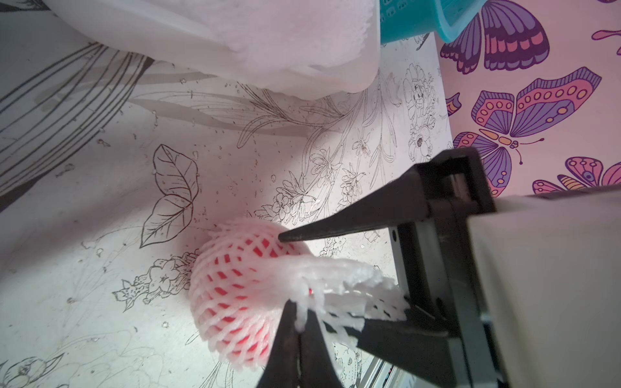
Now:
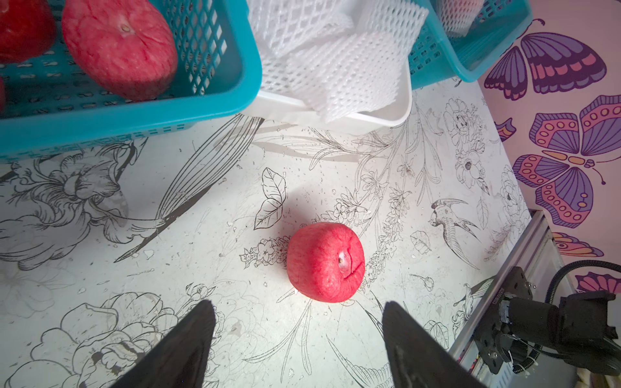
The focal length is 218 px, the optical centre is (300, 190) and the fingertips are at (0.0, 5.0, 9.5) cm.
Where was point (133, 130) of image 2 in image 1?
out of view
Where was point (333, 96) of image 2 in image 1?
[265, 30]
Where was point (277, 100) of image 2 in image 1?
[158, 19]
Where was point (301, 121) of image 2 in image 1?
[215, 68]
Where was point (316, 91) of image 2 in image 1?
[238, 15]
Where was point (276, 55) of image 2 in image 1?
out of view
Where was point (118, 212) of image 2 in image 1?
out of view
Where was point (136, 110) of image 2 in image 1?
out of view
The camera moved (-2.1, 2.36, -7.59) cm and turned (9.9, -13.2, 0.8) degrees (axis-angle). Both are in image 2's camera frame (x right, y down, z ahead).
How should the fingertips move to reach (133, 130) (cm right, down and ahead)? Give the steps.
Match in image 1: out of view, so can't triangulate
Depth ≈ 11.0 cm
Right of the camera = (x - centre x) · depth / focal length = (133 - 300) · 11.0 / 218 = -8.4 cm
Down from the camera = (y - centre y) · depth / focal length = (130 - 190) · 11.0 / 218 = -3.0 cm
Offset = (right, down, depth) - fingertips = (-8.4, -3.0, 11.0) - (0.0, 5.0, 9.5) = (-8.4, -8.0, 1.5) cm
If I closed now, would that point be between the fingertips? no
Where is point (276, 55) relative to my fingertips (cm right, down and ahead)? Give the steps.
Match in image 1: out of view, so can't triangulate
Depth ≈ 19.9 cm
Right of the camera ≈ -2.2 cm
Down from the camera ≈ -11.6 cm
Offset = (right, down, depth) - fingertips = (-2.2, -11.6, 19.9) - (0.0, 5.0, 9.5) = (-2.2, -16.6, 10.4) cm
If I closed now, would that point be between the fingertips? no
